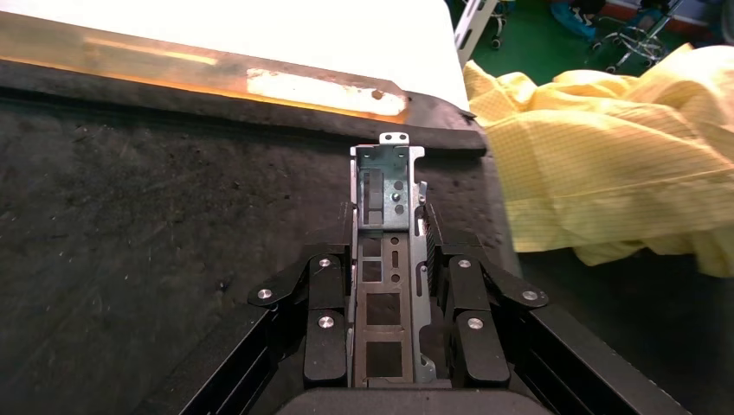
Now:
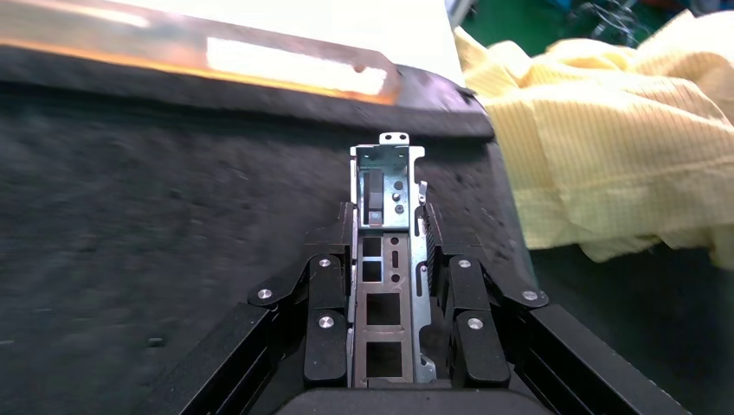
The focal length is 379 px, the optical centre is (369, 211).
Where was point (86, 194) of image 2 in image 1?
[175, 183]
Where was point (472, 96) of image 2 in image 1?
[471, 117]
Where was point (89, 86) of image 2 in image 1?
[179, 108]
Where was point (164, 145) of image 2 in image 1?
[229, 151]
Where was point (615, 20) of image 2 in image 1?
[642, 48]
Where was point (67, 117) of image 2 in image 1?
[164, 129]
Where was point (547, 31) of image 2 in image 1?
[570, 60]
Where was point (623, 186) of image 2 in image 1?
[609, 196]
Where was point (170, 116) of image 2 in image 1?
[234, 130]
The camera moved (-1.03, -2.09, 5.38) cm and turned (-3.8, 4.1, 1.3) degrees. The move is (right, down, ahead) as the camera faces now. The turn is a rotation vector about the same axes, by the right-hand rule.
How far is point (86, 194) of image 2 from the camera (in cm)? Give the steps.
Match in image 1: (175, 183)
Lens distortion: small
Without the rotation = (175, 183) rotated by (3.8, -4.1, -1.3) degrees = (137, 161)
Disparity in x = 137 - 86 = 51 px
Pixels from centre = 137 - 369 = -232 px
Depth = (focal length * move right - pixels from centre * move ahead) / disparity = (379 * (-1.03) - (-232) * 5.38) / 51 = (-390.37 - (-1248.16)) / 51 = 857.79 / 51 = 16.8 cm
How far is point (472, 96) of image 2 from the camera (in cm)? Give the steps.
Match in image 1: (471, 117)
Lens distortion: small
Without the rotation = (471, 117) rotated by (3.8, -4.1, -1.3) degrees = (442, 90)
Disparity in x = 442 - 472 = -30 px
Pixels from centre = 442 - 369 = 73 px
Depth = (focal length * move right - pixels from centre * move ahead) / disparity = (379 * (-1.03) - 73 * 5.38) / (-30) = (-390.37 - 392.74) / (-30) = -783.11 / (-30) = 26.1 cm
